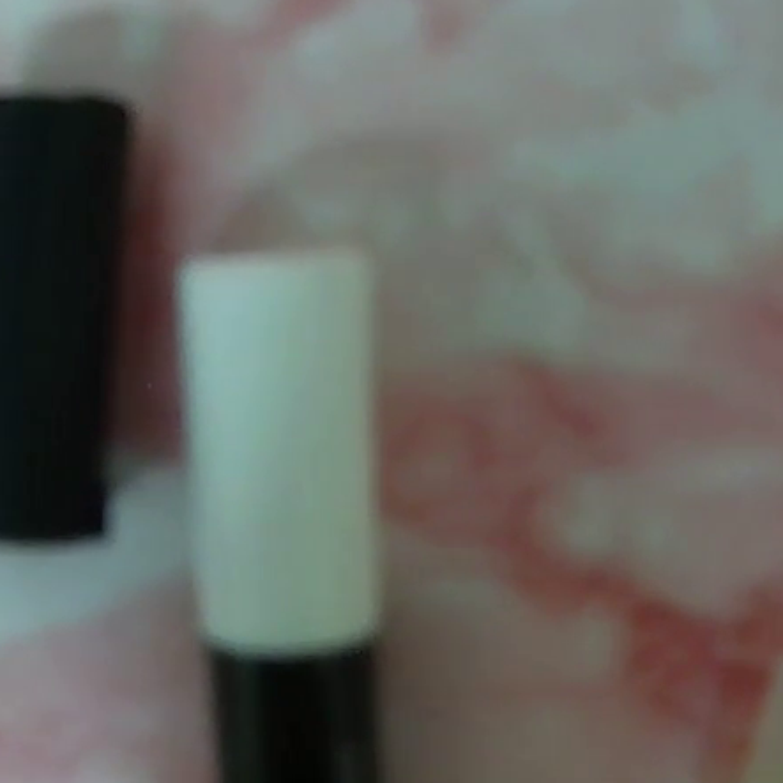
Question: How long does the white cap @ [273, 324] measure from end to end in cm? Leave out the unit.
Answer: 3.2

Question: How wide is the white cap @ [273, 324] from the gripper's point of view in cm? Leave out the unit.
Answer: 1.5

